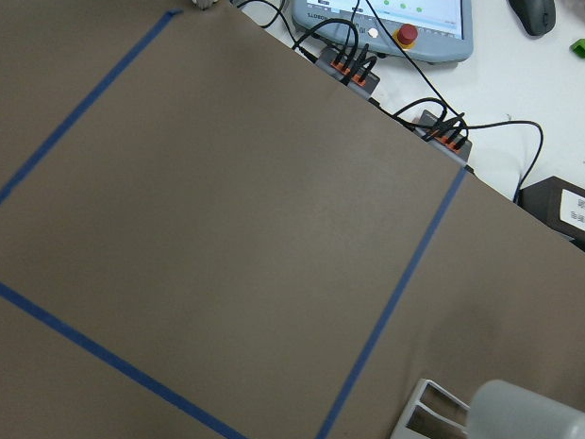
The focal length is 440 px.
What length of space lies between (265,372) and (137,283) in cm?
15.5

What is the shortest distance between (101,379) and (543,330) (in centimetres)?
49.2

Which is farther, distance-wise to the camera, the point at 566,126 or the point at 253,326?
the point at 566,126

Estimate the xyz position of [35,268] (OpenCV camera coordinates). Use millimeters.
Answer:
(-243, 46, 412)

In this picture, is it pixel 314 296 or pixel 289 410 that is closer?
pixel 289 410

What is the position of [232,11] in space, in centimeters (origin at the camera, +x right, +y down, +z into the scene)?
(-7.3, -25.2, 52.7)

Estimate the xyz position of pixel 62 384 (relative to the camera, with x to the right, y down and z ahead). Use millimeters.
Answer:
(-208, 150, 394)

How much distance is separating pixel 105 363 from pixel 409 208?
0.366 metres

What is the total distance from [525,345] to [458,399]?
11.5 centimetres

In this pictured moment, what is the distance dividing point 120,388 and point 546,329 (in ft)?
1.579

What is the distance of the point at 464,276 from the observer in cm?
51.6

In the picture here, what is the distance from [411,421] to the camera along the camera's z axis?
458 mm

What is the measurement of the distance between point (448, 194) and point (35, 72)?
48.6 cm

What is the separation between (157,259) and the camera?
440 millimetres

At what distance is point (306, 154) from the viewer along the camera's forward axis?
50.7cm

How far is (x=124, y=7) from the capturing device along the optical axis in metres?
0.497

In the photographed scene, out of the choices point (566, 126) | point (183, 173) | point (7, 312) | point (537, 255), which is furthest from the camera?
point (566, 126)

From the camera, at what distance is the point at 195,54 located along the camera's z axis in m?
0.504

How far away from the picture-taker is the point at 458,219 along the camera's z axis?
53.2 centimetres

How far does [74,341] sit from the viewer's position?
0.404 metres

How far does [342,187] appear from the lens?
1.664ft

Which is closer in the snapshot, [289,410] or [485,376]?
[289,410]

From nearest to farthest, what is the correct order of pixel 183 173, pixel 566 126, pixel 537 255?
pixel 183 173
pixel 537 255
pixel 566 126
